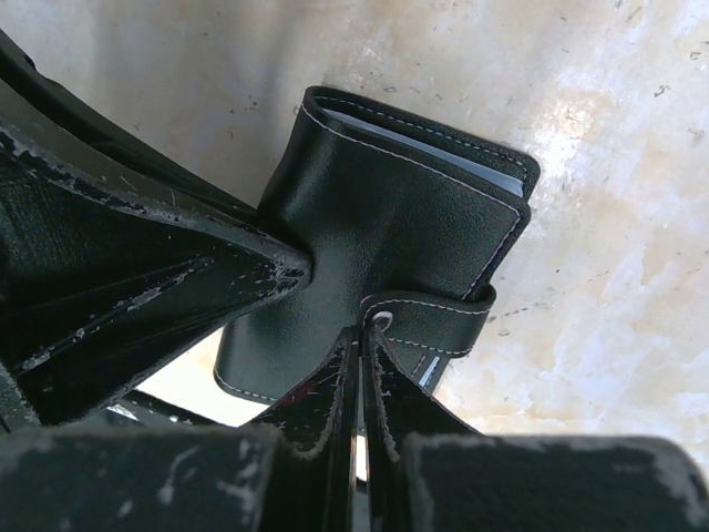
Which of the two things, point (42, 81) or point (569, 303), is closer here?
point (42, 81)

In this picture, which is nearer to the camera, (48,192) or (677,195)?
(48,192)

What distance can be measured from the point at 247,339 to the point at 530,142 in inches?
4.31

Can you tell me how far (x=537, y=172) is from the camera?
143 mm

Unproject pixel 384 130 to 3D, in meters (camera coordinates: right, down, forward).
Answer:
(0.009, -0.040, 0.141)

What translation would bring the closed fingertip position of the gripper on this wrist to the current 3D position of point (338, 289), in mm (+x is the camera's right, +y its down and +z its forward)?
(-7, -14, -1)

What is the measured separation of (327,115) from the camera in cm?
12.6

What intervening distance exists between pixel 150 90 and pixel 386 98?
2.87 inches

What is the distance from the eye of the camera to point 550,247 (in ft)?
0.506

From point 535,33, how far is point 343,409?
11.2 cm

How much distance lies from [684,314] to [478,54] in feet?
0.366

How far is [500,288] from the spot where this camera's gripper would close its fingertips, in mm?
52

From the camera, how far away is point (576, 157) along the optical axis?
14.1 cm

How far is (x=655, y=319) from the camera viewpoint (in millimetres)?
160

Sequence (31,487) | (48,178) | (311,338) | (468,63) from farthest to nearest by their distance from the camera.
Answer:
1. (311,338)
2. (468,63)
3. (48,178)
4. (31,487)

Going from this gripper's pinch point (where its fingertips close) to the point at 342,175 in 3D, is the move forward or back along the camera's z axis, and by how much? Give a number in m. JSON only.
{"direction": "back", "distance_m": 0.018}

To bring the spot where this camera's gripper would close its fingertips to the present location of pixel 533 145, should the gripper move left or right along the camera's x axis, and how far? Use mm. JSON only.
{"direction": "right", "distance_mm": 51}

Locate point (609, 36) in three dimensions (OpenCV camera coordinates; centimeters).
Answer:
(7.0, -6.3, 12.7)

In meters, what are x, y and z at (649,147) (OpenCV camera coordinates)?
(0.087, -0.035, 0.137)

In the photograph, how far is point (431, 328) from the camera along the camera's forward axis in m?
0.148

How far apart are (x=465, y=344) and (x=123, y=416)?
0.504ft

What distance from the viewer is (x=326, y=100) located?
0.139m

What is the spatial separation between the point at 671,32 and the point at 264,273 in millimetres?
129

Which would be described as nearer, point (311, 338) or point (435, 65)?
point (435, 65)

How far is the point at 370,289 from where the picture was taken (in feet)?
0.482

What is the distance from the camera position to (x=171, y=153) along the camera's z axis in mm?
157

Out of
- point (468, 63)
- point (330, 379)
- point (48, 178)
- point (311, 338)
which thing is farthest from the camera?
point (311, 338)
